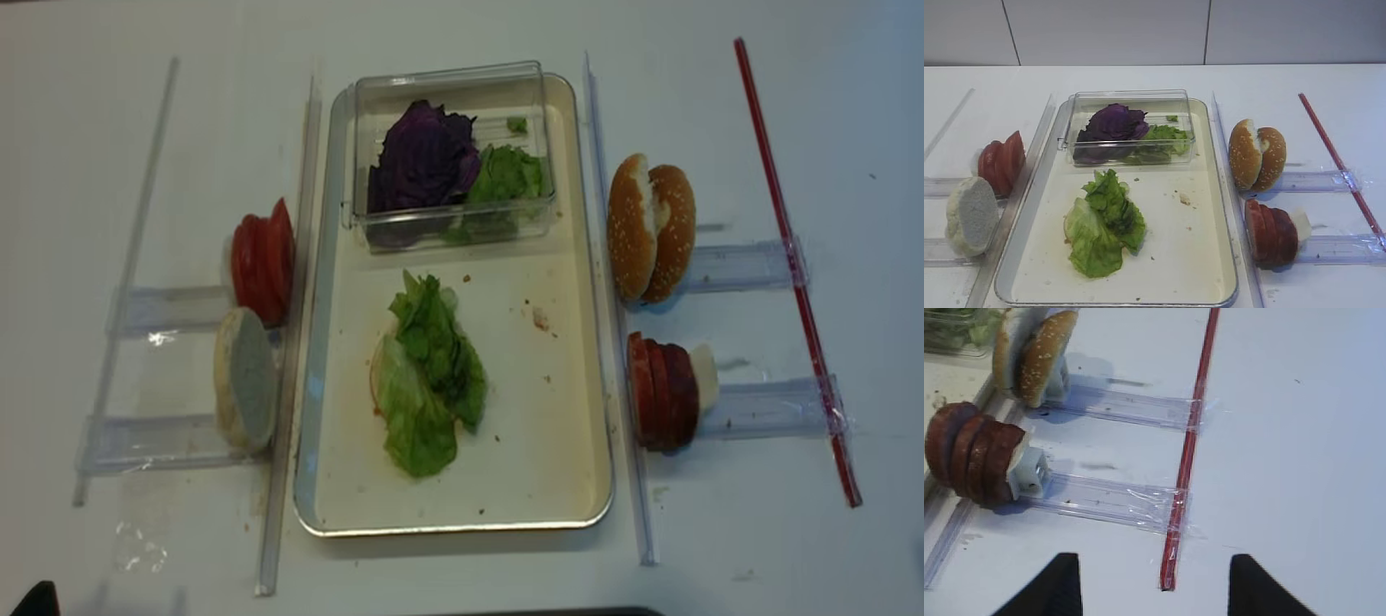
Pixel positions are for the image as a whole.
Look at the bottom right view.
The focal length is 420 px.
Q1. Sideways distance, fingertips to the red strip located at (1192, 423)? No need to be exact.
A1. 37 millimeters right.

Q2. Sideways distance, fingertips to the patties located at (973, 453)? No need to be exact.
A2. 125 millimeters left.

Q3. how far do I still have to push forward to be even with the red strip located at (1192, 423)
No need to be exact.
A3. 287 millimeters.

